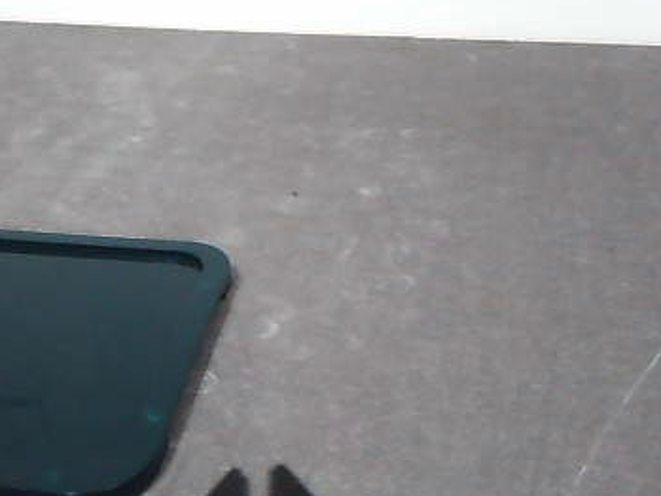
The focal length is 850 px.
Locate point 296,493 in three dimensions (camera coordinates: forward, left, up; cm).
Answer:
(11.0, 0.4, -3.2)

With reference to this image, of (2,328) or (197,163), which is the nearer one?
(2,328)

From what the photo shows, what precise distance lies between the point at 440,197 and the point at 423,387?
16.1cm

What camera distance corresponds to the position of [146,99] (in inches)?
22.74

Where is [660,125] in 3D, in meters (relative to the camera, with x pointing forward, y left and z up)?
(0.556, -0.202, 0.075)

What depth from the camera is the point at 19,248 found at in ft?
1.310

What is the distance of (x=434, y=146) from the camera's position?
1.712 feet

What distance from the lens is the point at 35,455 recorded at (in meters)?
0.279

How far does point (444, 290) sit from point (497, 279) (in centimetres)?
2.7

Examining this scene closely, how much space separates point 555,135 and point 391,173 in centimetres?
11.8

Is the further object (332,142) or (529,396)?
(332,142)

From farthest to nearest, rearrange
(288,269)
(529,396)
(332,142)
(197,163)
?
(332,142) > (197,163) > (288,269) > (529,396)

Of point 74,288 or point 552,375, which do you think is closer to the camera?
point 552,375

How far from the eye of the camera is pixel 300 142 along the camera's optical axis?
0.523 metres

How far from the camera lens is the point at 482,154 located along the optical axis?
20.17 inches

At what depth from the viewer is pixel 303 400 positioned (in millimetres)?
317

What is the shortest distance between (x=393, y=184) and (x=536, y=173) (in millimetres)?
83

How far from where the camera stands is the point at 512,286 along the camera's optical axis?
38.9 cm

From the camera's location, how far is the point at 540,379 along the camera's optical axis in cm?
33.3

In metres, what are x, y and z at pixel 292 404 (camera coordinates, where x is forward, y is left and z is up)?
(0.314, 0.014, -0.058)

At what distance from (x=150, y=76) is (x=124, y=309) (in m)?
0.305

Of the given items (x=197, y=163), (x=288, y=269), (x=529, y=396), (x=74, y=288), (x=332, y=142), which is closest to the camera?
(x=529, y=396)

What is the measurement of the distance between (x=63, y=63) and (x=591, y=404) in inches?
18.85
